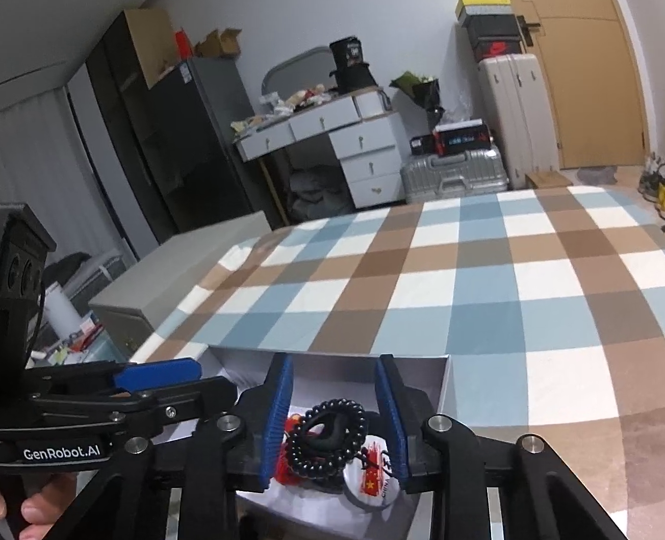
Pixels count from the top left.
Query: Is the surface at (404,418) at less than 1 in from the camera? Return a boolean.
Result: False
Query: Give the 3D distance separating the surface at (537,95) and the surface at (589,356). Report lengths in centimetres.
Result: 145.2 cm
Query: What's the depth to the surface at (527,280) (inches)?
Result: Somewhere near 10.2 in.
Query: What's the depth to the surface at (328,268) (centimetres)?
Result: It's 42.6 cm away.
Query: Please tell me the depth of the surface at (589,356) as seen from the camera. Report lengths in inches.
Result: Estimated at 6.3 in.
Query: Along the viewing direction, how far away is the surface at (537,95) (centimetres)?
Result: Approximately 104.9 cm.
